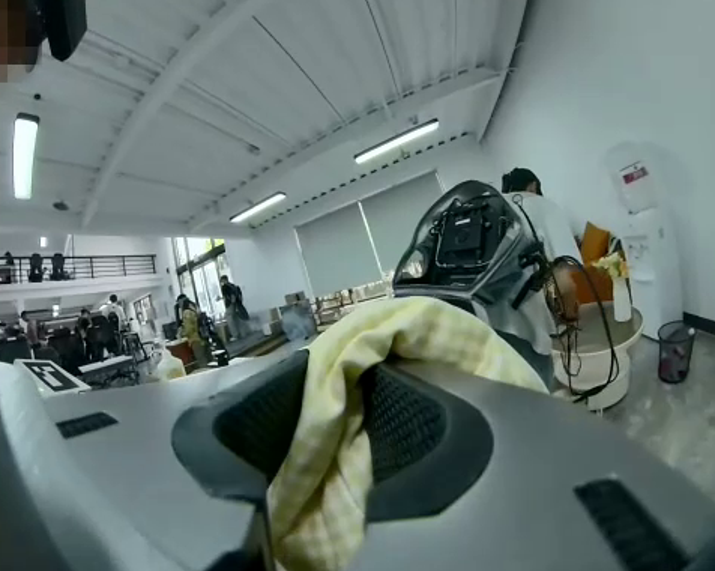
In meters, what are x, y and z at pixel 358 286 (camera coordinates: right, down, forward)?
(0.017, 0.019, 4.695)

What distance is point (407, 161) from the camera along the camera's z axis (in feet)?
12.762

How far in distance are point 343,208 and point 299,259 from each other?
1.492 m

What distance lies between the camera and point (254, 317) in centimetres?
552.9

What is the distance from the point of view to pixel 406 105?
6.963 ft

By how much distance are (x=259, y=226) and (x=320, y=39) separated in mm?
4549

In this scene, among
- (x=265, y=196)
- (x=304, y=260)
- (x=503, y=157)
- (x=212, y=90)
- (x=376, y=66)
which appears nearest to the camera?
(x=212, y=90)

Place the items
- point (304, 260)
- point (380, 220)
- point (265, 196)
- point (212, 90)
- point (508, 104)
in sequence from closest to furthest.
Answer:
point (212, 90)
point (508, 104)
point (265, 196)
point (380, 220)
point (304, 260)

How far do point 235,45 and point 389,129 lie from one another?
2209 millimetres

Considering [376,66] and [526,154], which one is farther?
[526,154]

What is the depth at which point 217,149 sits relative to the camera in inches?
79.50

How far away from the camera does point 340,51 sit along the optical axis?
127.6cm

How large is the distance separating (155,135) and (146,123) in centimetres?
53.9

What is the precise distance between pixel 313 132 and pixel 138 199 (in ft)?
8.915

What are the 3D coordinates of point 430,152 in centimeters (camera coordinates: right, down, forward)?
(143.5, -246.2, 375.3)

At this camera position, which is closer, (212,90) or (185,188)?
(212,90)

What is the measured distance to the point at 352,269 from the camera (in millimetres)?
4652

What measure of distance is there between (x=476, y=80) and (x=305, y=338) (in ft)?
17.087

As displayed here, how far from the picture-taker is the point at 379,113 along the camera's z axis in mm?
2223

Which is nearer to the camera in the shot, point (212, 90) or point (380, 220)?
point (212, 90)

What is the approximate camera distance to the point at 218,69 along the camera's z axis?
42.05 inches

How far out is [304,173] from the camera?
332.9 centimetres

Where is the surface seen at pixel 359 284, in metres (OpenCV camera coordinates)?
(0.048, -0.011, 4.684)
